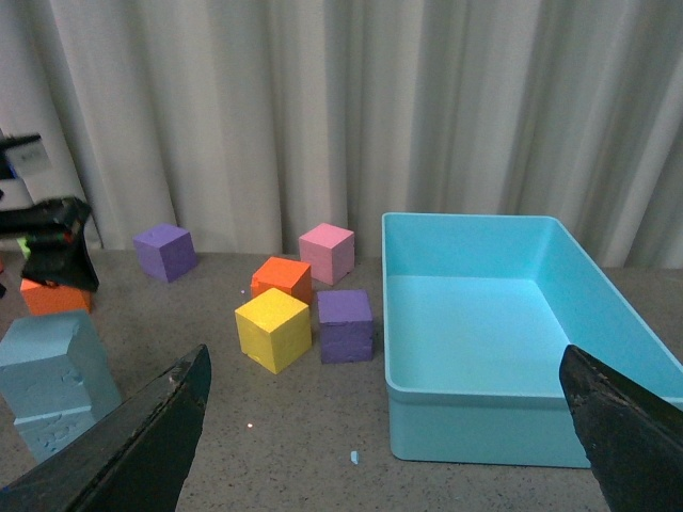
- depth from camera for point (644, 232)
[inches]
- Point (644, 232) sits about 27.1 inches away.
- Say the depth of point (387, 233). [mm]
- Roughly 610 millimeters.
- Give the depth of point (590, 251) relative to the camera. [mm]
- 717 millimeters or so.
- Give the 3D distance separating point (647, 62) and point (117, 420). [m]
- Estimated: 0.740 meters.
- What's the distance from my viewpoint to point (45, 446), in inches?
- 14.5 inches or so.
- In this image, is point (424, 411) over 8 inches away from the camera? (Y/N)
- Y
